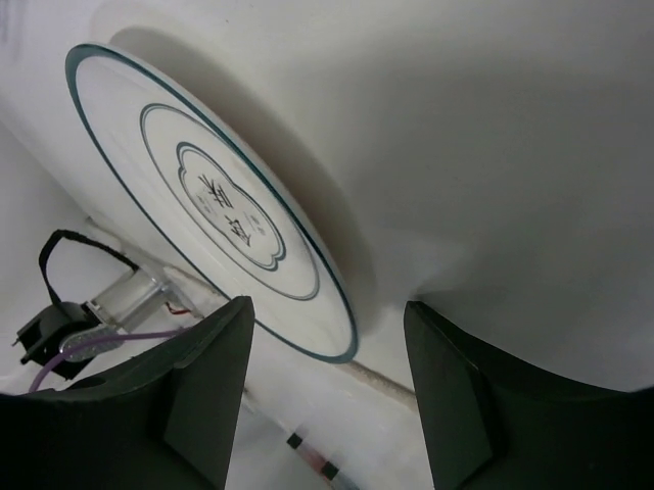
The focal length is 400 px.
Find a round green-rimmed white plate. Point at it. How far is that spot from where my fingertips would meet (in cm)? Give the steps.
Where the fingertips would meet: pixel (326, 308), depth ≈ 14.9 cm
Round green-rimmed white plate: pixel (198, 183), depth ≈ 19.2 cm
Forward = object depth - fingertip depth = 19.2 - 14.9 = 4.3 cm
Right of the fingertips ≈ -6.2 cm
Down from the fingertips ≈ -5.3 cm
Distance = √(forward² + right² + down²) = √(4.3² + (-6.2)² + (-5.3)²) = 9.2 cm
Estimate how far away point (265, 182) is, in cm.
12.4
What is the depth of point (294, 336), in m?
0.239
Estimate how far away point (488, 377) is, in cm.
7.7
